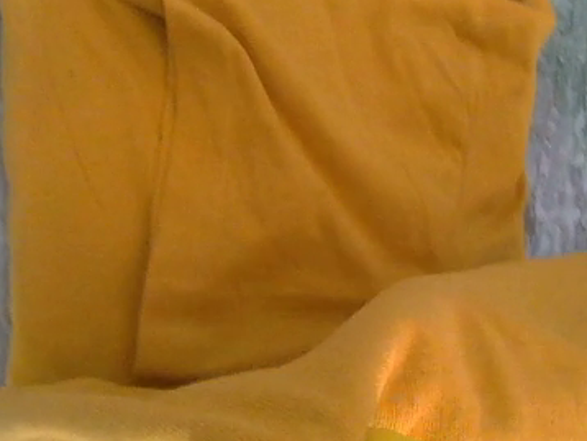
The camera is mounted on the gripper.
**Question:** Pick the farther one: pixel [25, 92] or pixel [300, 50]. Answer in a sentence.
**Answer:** My answer is pixel [300, 50].

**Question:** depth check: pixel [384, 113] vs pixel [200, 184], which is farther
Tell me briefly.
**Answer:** Pixel [384, 113], by depth.

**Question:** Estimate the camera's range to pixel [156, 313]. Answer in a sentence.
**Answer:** It's about 23.3 centimeters away.

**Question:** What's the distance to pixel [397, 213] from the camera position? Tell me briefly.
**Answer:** Roughly 28.7 centimeters.

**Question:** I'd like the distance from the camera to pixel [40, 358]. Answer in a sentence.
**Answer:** It's roughly 21.5 centimeters from the lens.

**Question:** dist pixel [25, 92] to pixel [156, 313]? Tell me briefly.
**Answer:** Roughly 8.7 centimeters in a straight line.

